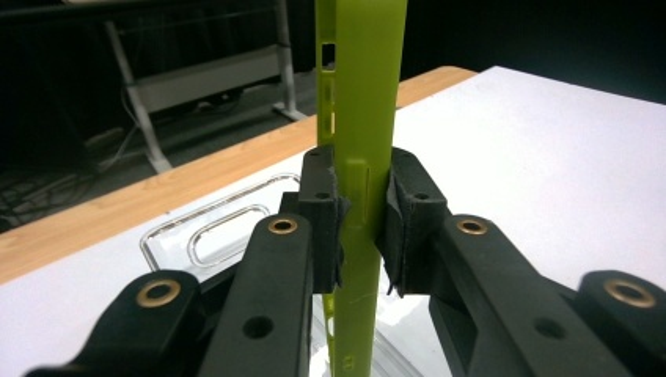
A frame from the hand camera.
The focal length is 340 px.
What is the distance between the camera and the tray at pixel [219, 228]?
[a] 533 millimetres [b] 294 millimetres
Answer:
b
How far is pixel [109, 107] from where the picture was taken?
[a] 2830 millimetres [b] 724 millimetres [c] 366 millimetres [d] 1432 millimetres
Answer:
d
How far from pixel [203, 186] is the tray at pixel [219, 228]?
[a] 20 millimetres [b] 205 millimetres [c] 94 millimetres [d] 43 millimetres
Answer:
c
Which is the far one, pixel [203, 186] or pixel [357, 208]?
[a] pixel [203, 186] [b] pixel [357, 208]
Answer:
a
Pixel [153, 58] — depth?
[a] 5813 millimetres [b] 11339 millimetres [c] 1528 millimetres [d] 2980 millimetres
Answer:
c
